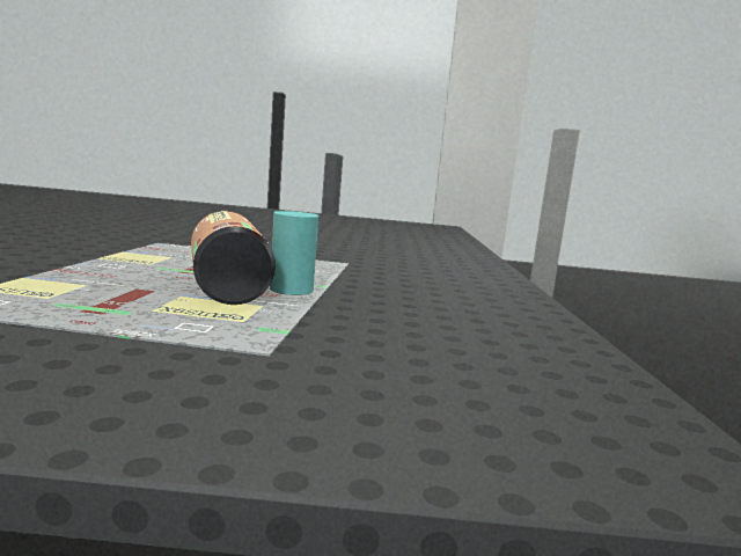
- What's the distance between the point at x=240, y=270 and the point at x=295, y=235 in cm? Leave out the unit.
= 6.9
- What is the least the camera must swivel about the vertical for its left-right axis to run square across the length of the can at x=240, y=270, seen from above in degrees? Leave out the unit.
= 20
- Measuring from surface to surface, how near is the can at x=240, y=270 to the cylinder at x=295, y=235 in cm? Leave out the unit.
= 0.5
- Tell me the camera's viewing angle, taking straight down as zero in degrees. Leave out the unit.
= 78
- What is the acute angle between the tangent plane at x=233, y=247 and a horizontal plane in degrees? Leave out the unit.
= 90
